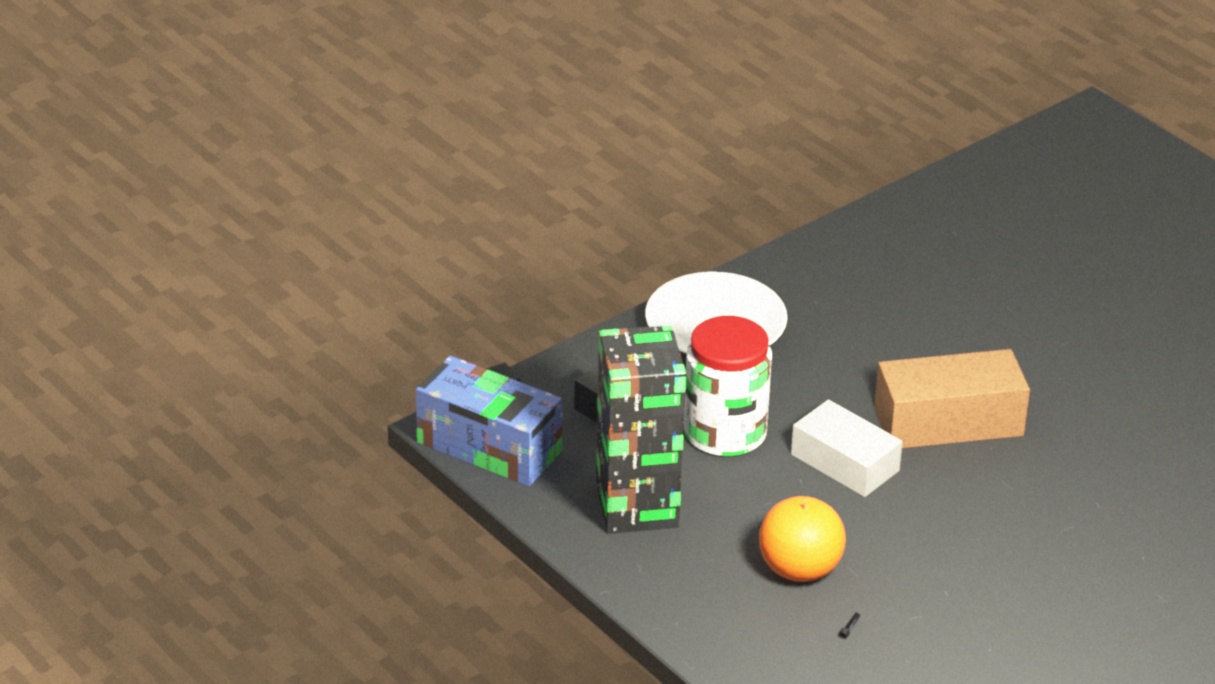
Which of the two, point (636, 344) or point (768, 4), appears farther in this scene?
point (768, 4)

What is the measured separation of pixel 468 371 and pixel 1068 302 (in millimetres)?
675

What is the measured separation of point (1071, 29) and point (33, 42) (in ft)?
5.585

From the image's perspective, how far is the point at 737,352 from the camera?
295.1cm

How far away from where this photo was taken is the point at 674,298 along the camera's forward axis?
3199mm

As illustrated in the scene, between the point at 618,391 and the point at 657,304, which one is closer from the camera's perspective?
the point at 618,391

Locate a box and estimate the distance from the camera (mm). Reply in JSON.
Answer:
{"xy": [640, 428], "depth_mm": 2845}

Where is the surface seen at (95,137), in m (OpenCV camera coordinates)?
(-0.797, -0.318, 4.681)

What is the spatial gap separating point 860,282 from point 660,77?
1644 mm

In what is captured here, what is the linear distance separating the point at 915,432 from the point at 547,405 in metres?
0.374

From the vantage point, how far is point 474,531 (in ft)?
13.037

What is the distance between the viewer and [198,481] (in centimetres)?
404.4

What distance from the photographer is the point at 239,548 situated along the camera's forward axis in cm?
394.0

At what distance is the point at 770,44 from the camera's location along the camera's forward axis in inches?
193.93

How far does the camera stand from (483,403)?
9.733 feet

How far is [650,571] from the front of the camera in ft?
9.452

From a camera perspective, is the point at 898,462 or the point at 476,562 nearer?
the point at 898,462

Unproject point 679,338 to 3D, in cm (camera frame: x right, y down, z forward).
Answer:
(7.5, -0.3, 315.7)
